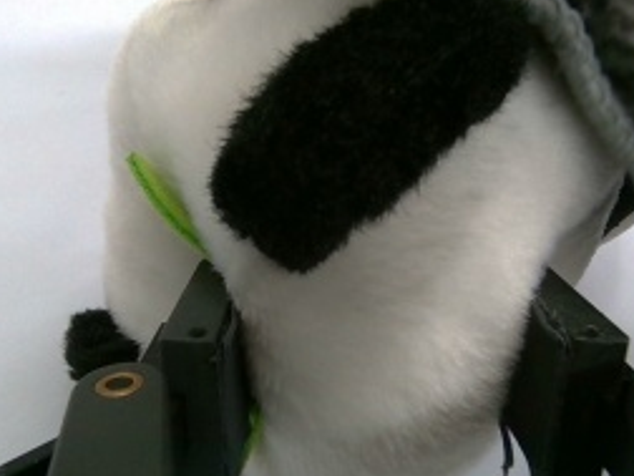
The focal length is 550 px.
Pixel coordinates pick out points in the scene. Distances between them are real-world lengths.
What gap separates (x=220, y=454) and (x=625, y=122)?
0.246 ft

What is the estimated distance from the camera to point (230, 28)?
8.3 cm

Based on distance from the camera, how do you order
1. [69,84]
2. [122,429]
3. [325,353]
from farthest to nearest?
[69,84], [325,353], [122,429]

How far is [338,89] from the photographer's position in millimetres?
86

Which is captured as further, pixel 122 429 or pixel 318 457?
pixel 318 457

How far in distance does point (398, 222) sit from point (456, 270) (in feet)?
0.04

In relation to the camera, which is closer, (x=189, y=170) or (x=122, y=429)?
(x=122, y=429)

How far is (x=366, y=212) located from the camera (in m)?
0.07

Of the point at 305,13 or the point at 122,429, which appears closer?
the point at 122,429

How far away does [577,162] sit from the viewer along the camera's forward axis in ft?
0.27

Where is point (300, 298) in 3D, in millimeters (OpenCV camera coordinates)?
(-2, 9, 80)

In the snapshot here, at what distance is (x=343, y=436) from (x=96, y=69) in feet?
0.69

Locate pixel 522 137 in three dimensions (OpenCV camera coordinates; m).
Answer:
(0.029, -0.014, 0.078)

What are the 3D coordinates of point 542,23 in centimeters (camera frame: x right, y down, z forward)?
(3.1, -2.9, 7.5)

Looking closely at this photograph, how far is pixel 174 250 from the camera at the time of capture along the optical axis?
109 mm

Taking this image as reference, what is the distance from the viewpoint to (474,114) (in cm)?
8.1

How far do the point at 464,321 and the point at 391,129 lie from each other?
3.1 centimetres

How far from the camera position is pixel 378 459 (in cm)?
8.3

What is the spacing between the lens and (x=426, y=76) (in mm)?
86

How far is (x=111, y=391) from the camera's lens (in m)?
0.07

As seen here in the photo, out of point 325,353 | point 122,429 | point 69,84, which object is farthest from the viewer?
point 69,84

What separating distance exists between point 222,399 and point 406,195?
0.123ft

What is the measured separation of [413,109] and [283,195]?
2.4 cm
